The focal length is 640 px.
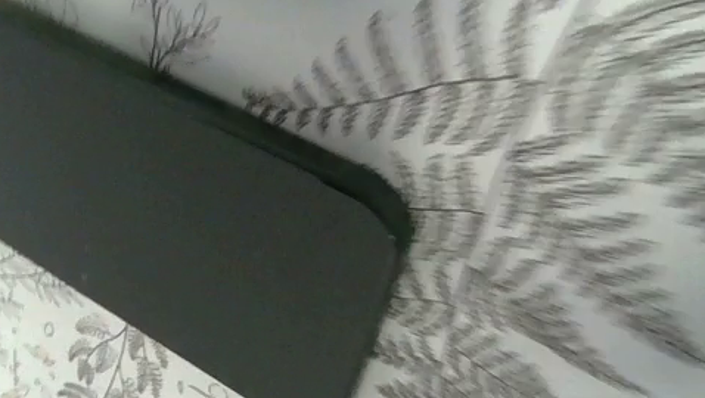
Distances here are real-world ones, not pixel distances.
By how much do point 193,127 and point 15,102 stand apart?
0.183 ft

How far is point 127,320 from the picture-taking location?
0.557 feet

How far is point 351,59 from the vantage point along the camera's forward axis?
110 mm

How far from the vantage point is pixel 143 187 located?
0.467ft

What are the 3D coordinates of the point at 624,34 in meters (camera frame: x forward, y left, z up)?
(0.089, -0.037, 0.022)

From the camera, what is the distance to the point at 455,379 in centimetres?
13.0

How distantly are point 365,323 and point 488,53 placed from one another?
0.195 ft

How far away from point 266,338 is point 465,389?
0.151 ft

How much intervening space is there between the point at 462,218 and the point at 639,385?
4.1cm

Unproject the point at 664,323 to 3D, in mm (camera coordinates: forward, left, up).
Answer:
(104, -49, -20)

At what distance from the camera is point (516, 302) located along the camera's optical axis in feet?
0.380

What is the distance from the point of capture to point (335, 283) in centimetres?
12.8

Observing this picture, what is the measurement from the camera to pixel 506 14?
0.095m

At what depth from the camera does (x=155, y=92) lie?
0.424ft

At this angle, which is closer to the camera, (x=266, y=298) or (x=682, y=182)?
(x=682, y=182)

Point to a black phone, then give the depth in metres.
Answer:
(134, 232), 0.151 metres

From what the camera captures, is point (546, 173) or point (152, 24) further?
point (152, 24)

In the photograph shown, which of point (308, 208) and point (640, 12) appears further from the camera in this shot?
point (308, 208)
